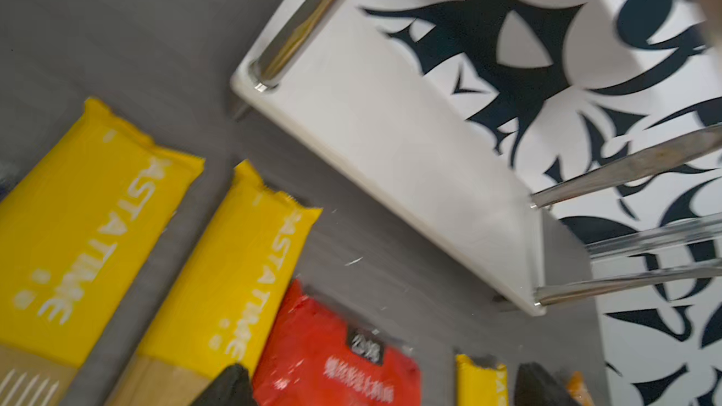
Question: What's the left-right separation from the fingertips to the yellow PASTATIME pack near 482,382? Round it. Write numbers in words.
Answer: Right by thirteen centimetres.

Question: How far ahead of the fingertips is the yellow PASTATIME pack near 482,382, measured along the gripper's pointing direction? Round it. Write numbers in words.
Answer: Twenty-four centimetres.

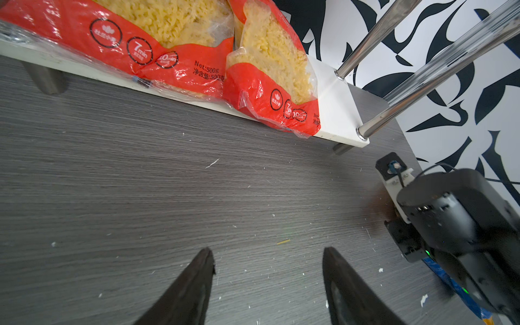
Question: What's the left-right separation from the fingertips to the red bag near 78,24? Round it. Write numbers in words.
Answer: Left by fifteen centimetres.

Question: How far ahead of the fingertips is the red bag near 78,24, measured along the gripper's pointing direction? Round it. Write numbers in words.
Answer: Twelve centimetres.

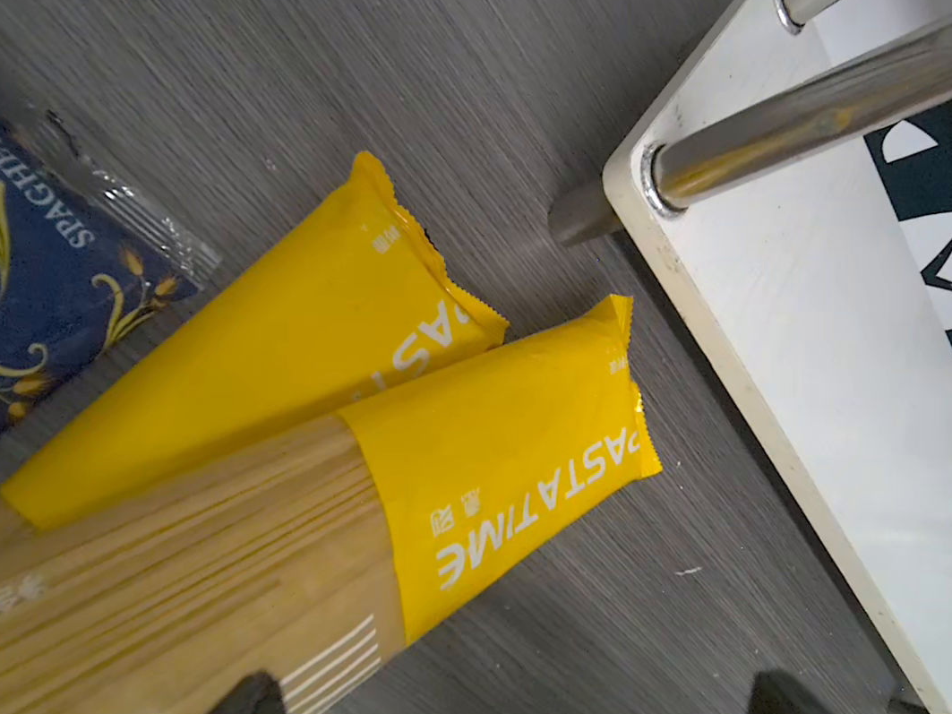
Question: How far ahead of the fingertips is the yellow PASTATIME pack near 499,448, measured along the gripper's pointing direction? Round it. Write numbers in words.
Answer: Twelve centimetres.

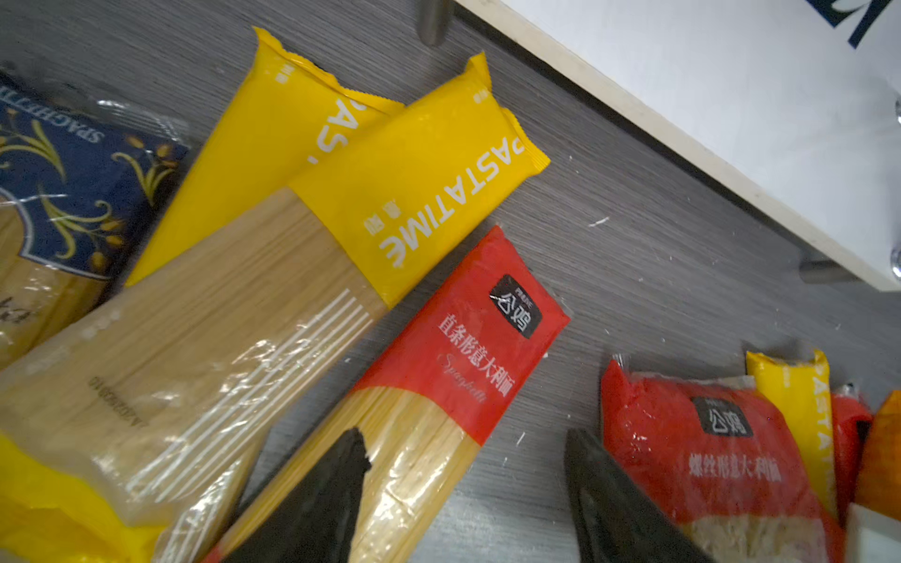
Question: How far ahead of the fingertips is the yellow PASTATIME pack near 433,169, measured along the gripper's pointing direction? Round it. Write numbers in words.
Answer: Thirteen centimetres.

